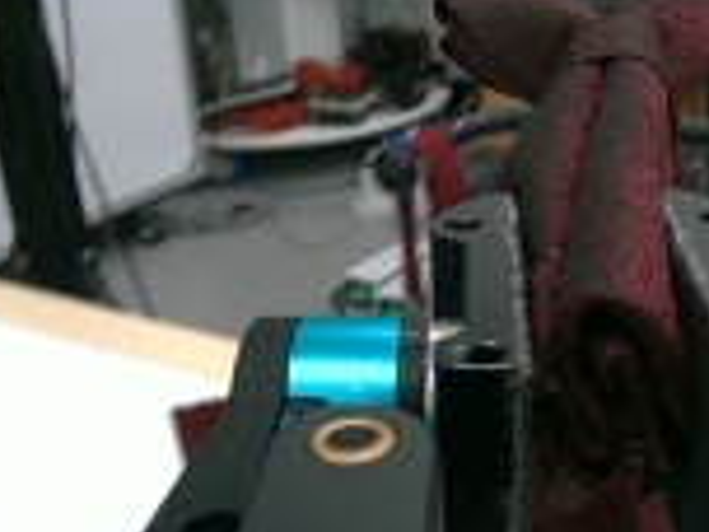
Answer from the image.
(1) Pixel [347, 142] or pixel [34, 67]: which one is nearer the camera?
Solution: pixel [34, 67]
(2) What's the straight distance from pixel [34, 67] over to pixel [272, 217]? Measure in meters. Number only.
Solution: 1.25
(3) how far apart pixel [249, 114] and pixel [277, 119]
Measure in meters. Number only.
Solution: 0.08
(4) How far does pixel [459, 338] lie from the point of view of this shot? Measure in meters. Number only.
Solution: 0.08
